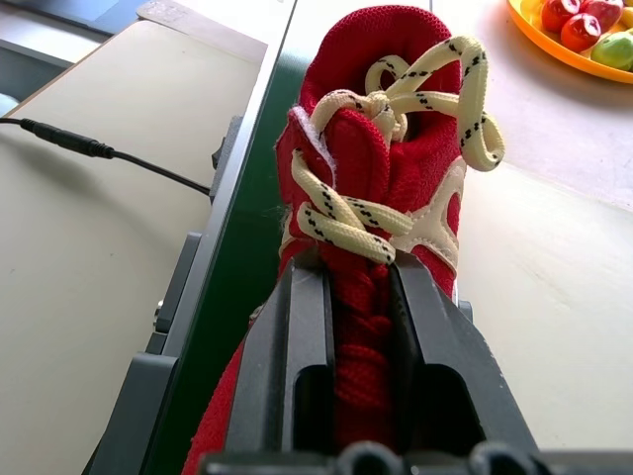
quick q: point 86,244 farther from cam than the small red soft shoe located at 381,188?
Yep.

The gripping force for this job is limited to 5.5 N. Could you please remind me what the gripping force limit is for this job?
5.5 N

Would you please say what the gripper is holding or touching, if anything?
The gripper's jaws appear to be touching a red shoe with cream laces.

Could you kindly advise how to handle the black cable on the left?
Gently, without tugging or kinking it

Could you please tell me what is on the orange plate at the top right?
Red and green fruit-like items

